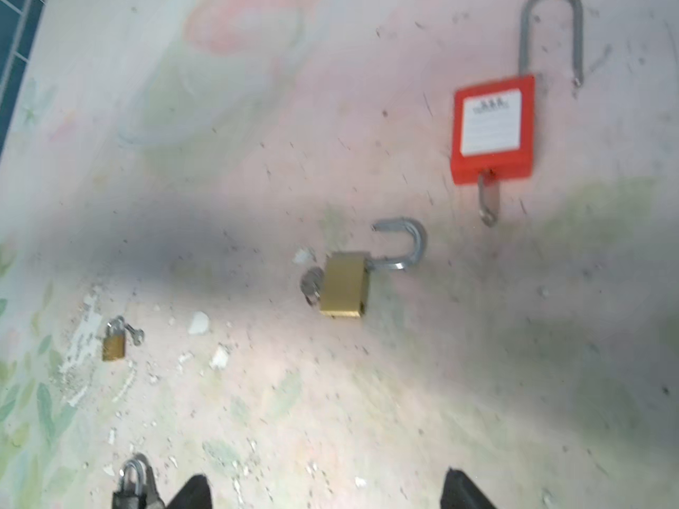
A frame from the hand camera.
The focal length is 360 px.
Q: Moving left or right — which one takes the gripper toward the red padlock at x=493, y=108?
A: right
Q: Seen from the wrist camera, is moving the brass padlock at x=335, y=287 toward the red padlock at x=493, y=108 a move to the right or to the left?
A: right
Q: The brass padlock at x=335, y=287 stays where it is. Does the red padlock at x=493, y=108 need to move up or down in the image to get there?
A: down
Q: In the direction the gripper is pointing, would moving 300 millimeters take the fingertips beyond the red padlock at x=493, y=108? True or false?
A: True
